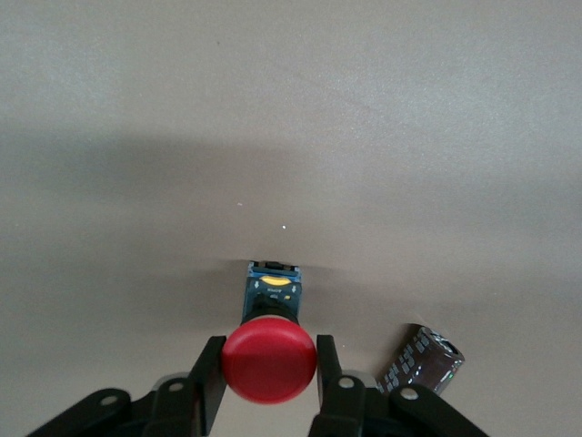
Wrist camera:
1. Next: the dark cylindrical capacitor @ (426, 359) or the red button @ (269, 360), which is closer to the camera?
The red button
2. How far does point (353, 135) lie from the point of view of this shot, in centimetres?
About 19.1 centimetres
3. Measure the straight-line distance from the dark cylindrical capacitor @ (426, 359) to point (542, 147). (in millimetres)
About 137 millimetres
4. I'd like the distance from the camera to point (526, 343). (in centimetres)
About 22.8 centimetres
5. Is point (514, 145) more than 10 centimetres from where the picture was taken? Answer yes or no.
Yes
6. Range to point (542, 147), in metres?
About 0.198 metres
